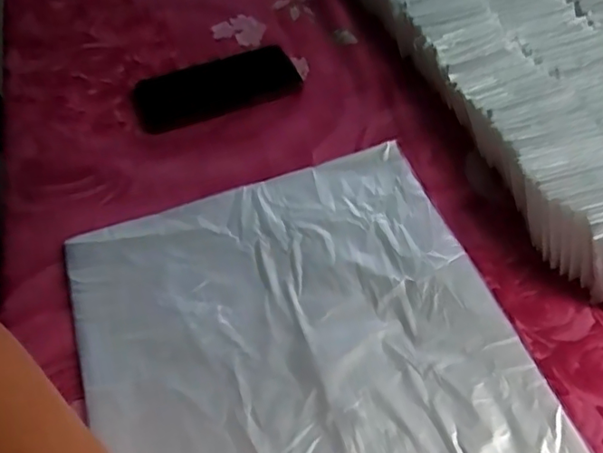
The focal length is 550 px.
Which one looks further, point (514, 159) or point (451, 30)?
point (451, 30)

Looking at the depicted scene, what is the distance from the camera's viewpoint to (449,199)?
1.606ft

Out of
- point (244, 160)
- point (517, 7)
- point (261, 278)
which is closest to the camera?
point (261, 278)

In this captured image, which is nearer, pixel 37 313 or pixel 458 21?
pixel 37 313

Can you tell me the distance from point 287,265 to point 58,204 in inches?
8.21

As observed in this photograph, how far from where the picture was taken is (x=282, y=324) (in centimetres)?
41.9

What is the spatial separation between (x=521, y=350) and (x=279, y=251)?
199 mm

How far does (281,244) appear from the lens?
1.513ft

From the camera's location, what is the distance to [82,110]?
1.789 feet

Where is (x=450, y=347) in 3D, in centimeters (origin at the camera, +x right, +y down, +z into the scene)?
(10.9, 8.9, 40.6)

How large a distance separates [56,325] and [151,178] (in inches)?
5.95

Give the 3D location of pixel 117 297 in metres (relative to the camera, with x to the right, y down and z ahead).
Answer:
(-0.143, 0.055, 0.430)

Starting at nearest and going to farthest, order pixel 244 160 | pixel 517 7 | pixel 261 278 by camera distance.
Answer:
pixel 261 278 → pixel 244 160 → pixel 517 7

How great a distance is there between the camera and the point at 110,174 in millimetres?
501

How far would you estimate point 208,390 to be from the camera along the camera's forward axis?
0.39 m

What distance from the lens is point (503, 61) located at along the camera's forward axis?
0.53 m

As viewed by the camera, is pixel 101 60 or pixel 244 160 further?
pixel 101 60

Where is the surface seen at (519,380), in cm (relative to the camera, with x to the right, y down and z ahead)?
(15.4, 10.8, 39.1)

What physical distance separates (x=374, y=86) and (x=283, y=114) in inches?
3.86

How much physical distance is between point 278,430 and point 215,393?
51mm

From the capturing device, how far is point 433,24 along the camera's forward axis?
561 mm

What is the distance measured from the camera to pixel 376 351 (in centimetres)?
40.5

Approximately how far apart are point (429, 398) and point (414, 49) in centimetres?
35.6
